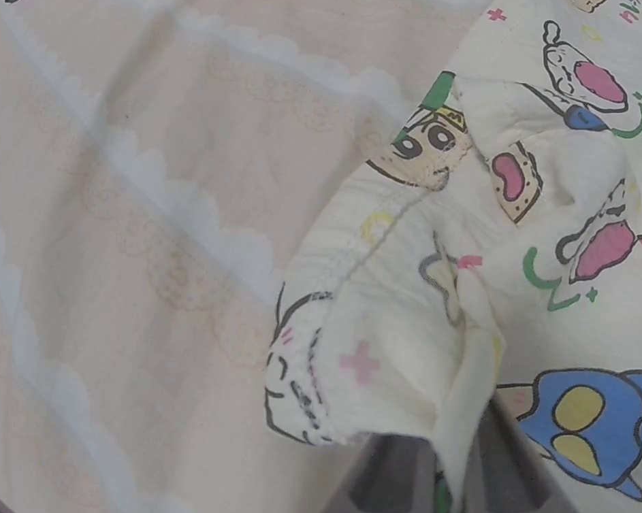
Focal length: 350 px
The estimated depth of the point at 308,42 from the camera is 15.0 cm.
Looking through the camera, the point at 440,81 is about 11.2 cm away.
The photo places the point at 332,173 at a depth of 12.1 cm.
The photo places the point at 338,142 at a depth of 12.4 cm.
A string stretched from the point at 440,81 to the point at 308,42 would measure 7.3 cm.
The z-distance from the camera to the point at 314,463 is 9.0 cm.
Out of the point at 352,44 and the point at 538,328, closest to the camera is the point at 538,328.
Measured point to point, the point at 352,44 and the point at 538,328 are 13.9 cm apart.
